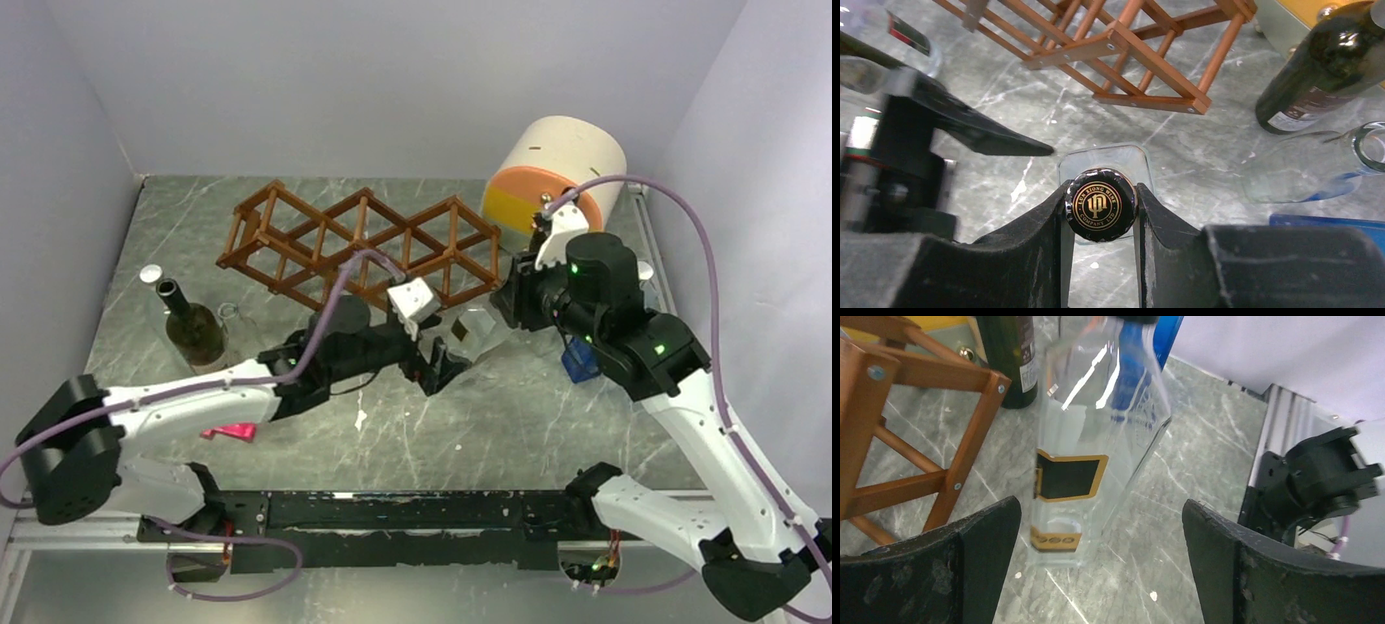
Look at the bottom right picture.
Which way to the wine rack at 859,431 from the tool tip, left or right?
left
What's the along-axis gap between the gripper tips and the wine rack at 859,431 (metres)? Round it. Digits only.
0.04
